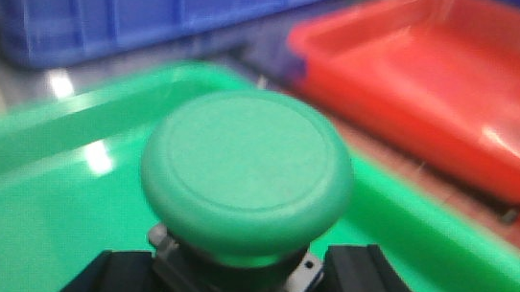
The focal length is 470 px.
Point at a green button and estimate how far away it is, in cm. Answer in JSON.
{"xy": [247, 171], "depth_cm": 8.4}
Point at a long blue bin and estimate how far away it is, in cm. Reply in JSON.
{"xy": [63, 8], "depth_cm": 35.1}
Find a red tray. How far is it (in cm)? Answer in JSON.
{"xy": [440, 70], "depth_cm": 43.0}
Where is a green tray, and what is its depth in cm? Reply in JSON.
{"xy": [42, 190], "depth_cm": 26.8}
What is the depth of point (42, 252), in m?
0.236
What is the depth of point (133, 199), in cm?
26.9
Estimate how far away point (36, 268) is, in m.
0.228
